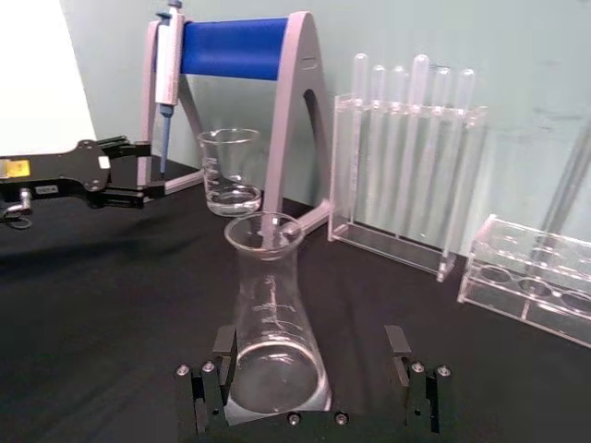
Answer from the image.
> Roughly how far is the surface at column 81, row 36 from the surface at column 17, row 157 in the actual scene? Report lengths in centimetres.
68.4 cm
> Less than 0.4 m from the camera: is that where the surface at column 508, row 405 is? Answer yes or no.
yes
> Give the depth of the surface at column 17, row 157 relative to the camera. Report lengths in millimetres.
357 mm
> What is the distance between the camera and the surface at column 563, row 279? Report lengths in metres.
0.375 m
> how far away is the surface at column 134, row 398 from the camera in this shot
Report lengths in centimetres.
27.7 cm
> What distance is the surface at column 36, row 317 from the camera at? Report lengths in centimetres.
35.9 cm
